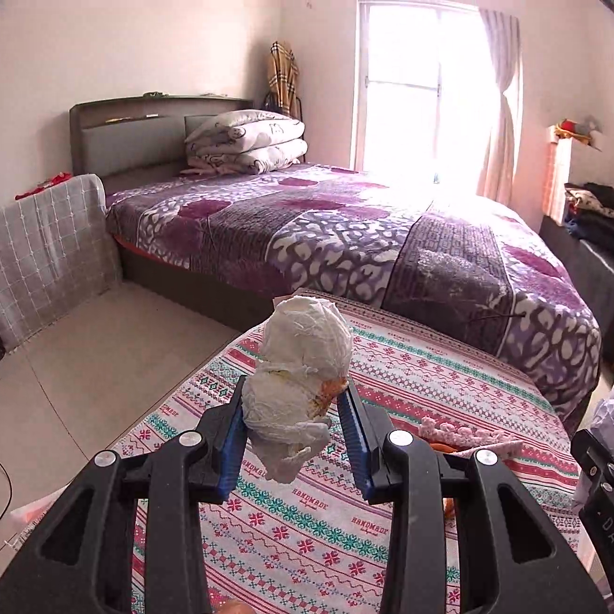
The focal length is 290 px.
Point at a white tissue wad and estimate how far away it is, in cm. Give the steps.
Pixel: (302, 370)
Edge pixels: (252, 375), (332, 400)
Size in the image = sqrt((332 - 252)**2 + (400 - 375)**2) = 84 px
Real size ~ 2.9 cm
Distance from the camera = focal length * real size / size in the image = 290 * 2.9 / 84 = 10.0 cm
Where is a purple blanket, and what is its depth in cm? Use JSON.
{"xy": [452, 263], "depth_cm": 54.5}
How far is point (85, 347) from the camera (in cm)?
80.2
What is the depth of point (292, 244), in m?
0.646
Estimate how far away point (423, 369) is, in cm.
40.8
